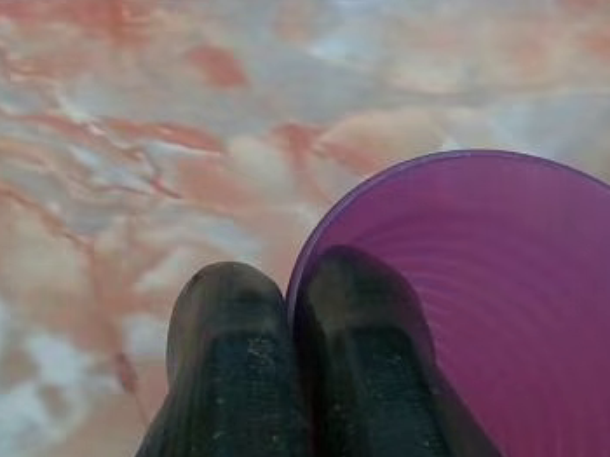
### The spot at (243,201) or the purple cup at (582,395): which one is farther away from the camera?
The spot at (243,201)

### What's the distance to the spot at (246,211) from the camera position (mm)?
233 mm

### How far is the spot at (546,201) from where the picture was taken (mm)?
126 mm

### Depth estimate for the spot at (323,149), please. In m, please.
0.256 m

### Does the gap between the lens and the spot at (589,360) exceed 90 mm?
Yes

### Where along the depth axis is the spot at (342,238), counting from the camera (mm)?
116 mm

